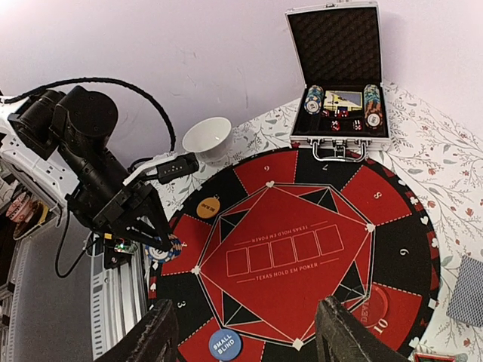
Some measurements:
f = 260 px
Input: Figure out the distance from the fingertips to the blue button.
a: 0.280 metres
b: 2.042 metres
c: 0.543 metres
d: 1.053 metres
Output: a
